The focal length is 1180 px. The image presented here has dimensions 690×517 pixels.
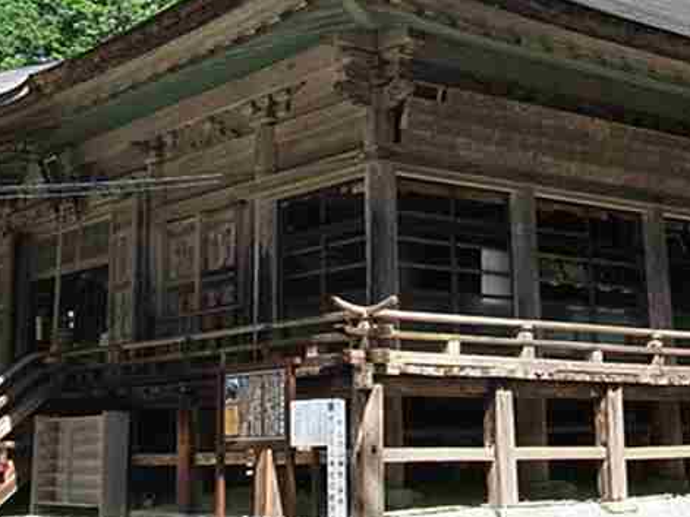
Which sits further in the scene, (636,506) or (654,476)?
(654,476)

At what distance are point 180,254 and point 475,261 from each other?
3.38 metres

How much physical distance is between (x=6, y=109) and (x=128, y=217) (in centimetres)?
241

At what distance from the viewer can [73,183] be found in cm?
1341

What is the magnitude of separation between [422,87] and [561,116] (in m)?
1.83

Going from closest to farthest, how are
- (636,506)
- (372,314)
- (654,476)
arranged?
(372,314) < (636,506) < (654,476)

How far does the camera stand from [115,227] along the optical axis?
44.3ft

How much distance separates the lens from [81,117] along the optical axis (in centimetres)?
1293

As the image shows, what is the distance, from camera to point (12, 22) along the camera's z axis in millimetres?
32718

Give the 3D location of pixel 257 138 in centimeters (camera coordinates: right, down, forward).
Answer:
(-87, -120, 1168)

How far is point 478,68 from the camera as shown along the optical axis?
1095 cm

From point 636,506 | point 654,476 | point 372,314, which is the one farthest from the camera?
point 654,476

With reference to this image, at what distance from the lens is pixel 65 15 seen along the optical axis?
32.3m

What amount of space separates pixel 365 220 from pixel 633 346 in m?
3.29

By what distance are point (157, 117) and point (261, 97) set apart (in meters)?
1.77

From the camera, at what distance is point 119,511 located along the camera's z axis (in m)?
11.3

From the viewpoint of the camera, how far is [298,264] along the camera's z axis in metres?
11.6

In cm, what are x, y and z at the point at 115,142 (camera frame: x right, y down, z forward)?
(-258, -132, 1334)

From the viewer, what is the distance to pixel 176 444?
12103mm

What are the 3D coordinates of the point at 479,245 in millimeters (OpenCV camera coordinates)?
(1304, -137, 11432)

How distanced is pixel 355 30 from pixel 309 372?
9.78 feet

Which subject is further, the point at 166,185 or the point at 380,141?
the point at 166,185

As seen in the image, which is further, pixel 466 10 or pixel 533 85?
pixel 533 85
